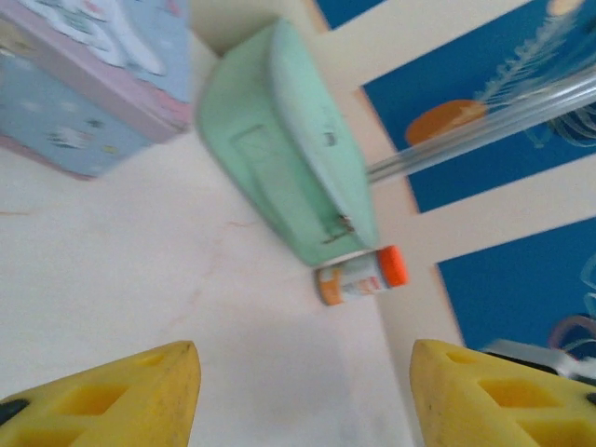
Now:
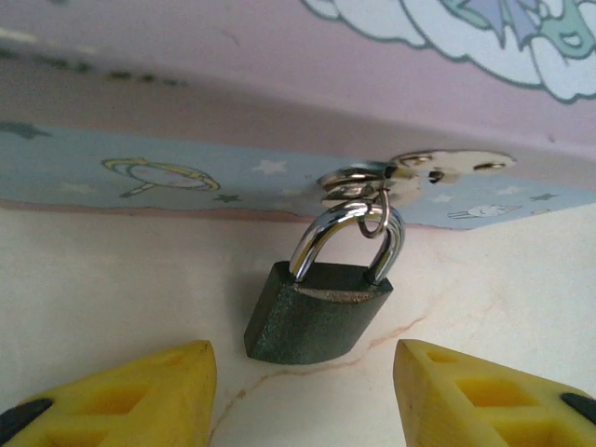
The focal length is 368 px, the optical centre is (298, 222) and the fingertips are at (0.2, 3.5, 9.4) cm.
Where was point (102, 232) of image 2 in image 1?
out of view
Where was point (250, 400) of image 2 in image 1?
out of view
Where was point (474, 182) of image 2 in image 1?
[35, 81]
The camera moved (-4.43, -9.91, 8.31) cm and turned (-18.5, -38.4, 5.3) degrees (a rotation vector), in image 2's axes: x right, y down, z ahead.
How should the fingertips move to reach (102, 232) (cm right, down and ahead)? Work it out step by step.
Match in image 1: out of view, so can't triangulate
Depth ≈ 9.2 cm
Right of the camera = (x − centre x) × depth / focal length = (102 − 298) × 9.2 / 368 = -4.9 cm
Down from the camera = (y − centre y) × depth / focal length = (232 − 222) × 9.2 / 368 = 0.2 cm
Offset = (right, down, depth) − fingertips = (-4.9, 0.2, 9.2) − (0.2, 3.5, 9.4) = (-5.1, -3.3, -0.2) cm
If I closed now, would that point be between the fingertips? no
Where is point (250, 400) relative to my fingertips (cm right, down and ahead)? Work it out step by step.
Match in image 1: out of view, so can't triangulate
Depth ≈ 10.0 cm
Right of the camera = (x − centre x) × depth / focal length = (250 − 298) × 10.0 / 368 = -1.3 cm
Down from the camera = (y − centre y) × depth / focal length = (400 − 222) × 10.0 / 368 = 4.8 cm
Offset = (right, down, depth) − fingertips = (-1.3, 4.8, 10.0) − (0.2, 3.5, 9.4) = (-1.5, 1.3, 0.6) cm
If I closed now, would that point be between the fingertips? maybe
